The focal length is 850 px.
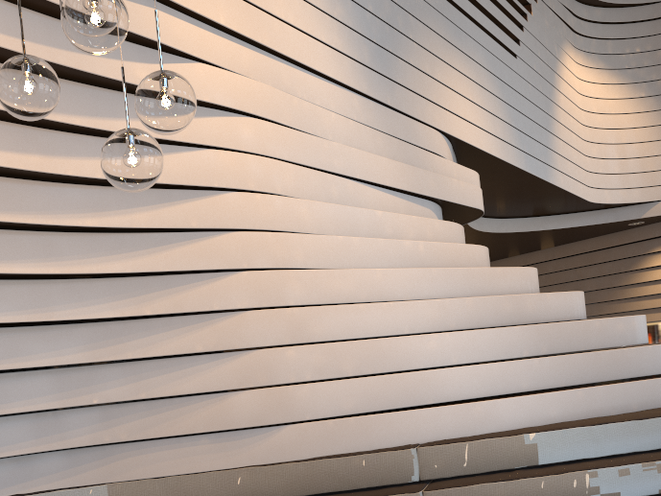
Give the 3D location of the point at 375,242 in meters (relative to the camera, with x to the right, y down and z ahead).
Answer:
(0.24, -0.03, 4.58)

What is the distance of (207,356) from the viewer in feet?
12.3

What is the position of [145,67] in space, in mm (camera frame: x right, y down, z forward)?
(-753, -725, 3516)

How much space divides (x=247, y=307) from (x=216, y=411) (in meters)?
0.49

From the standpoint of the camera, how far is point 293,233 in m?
4.09

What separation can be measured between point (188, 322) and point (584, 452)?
2030 millimetres

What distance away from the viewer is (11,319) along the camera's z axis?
323 centimetres

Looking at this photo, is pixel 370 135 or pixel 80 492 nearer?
pixel 80 492

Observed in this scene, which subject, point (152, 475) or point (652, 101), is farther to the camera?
point (652, 101)

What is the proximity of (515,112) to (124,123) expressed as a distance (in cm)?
515

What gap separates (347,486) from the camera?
12.5ft

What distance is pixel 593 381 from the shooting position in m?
4.71

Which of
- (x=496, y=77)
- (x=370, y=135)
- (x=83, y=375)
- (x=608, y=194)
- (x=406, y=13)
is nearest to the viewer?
(x=83, y=375)

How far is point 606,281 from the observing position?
1236 centimetres

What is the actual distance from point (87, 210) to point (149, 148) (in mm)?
1260

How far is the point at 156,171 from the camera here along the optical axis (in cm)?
227

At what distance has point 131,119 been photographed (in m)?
3.50

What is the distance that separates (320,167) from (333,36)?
836 mm

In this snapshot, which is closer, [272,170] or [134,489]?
[134,489]

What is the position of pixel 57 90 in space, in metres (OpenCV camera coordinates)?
(-0.73, -0.42, 2.28)

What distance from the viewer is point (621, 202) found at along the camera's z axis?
1064 cm

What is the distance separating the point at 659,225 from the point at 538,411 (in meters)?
7.83

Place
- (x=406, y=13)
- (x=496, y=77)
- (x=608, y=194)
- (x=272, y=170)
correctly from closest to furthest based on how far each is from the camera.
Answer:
(x=272, y=170)
(x=406, y=13)
(x=496, y=77)
(x=608, y=194)
